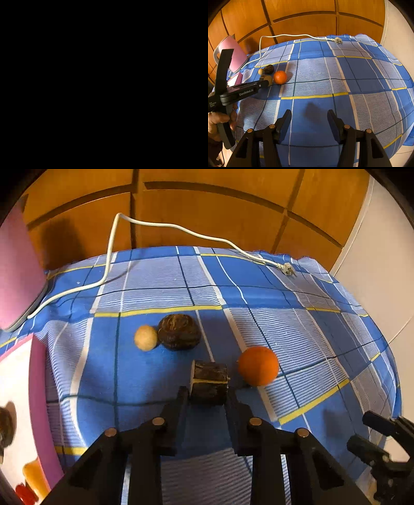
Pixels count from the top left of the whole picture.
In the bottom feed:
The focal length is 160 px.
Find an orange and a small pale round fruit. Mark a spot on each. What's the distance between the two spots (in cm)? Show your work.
Orange: pixel (258, 365), depth ≈ 13.3 cm
Small pale round fruit: pixel (146, 337), depth ≈ 13.9 cm
Offset across the image ≈ 10.4 cm
Depth offset = 13.9 - 13.3 = 0.6 cm
Straight-line distance = √(offset across the image² + depth offset²) = √(10.4² + 0.6²) = 10.4 cm
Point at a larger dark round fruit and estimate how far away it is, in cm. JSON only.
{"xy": [179, 331], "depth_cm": 14.7}
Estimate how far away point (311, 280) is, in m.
0.354
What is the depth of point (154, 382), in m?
0.134
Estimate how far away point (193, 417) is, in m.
0.124
